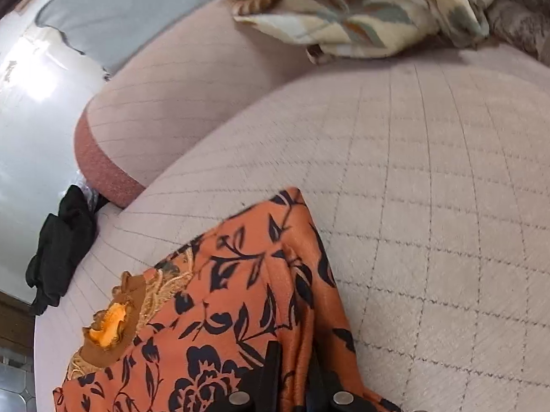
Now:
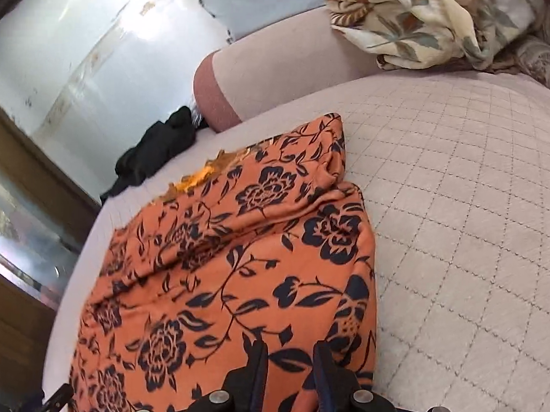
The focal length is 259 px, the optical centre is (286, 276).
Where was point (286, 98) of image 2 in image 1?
[193, 141]
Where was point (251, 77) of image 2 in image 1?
[139, 124]
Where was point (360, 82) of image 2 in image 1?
[292, 97]
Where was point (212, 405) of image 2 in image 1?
on the gripper
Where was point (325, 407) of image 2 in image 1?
on the gripper
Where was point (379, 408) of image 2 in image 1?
on the gripper
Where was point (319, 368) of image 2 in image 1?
on the gripper
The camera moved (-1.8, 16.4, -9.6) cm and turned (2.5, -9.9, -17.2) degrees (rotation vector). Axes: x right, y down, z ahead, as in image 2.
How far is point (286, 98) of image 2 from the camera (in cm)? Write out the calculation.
Same point in image 1: (193, 141)
Lens distortion: too large to triangulate
Depth by eye ≈ 46.5 cm
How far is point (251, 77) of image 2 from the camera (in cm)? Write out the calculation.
Same point in image 1: (139, 124)
Lens distortion: too large to triangulate
Depth by eye ≈ 43.5 cm
